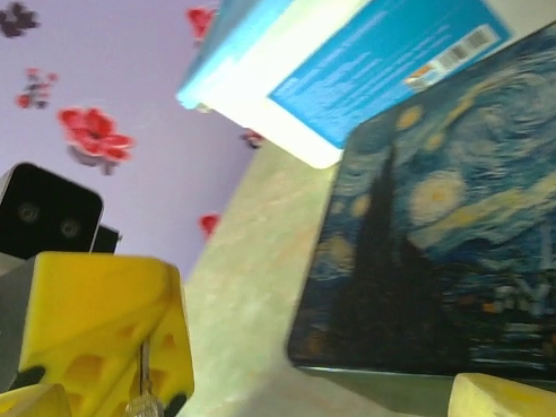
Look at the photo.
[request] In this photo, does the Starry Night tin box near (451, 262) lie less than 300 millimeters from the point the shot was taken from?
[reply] Yes.
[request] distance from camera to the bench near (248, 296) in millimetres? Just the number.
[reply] 495
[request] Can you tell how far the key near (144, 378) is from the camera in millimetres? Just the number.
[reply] 110
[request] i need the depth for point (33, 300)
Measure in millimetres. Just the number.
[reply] 106
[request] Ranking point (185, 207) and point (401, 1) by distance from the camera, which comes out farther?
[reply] point (185, 207)
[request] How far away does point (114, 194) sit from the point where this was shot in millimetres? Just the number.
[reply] 685
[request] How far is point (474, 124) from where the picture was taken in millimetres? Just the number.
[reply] 230
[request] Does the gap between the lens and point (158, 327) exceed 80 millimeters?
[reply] Yes.
